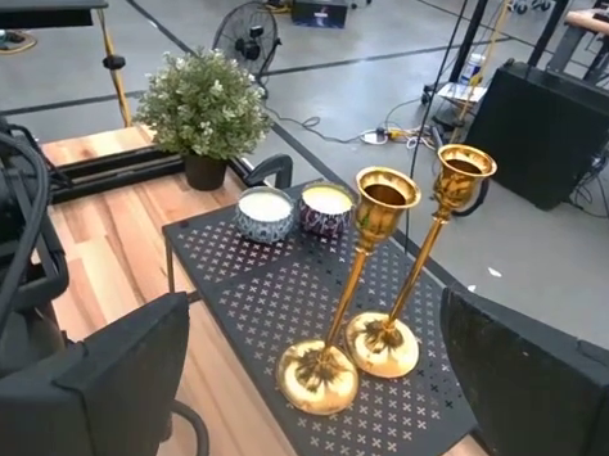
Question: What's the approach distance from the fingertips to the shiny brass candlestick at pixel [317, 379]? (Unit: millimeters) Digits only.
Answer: 168

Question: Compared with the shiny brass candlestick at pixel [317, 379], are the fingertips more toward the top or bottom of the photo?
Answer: top

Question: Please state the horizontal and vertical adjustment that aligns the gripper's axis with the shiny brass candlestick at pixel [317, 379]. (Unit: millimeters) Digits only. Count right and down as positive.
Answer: [20, 164]

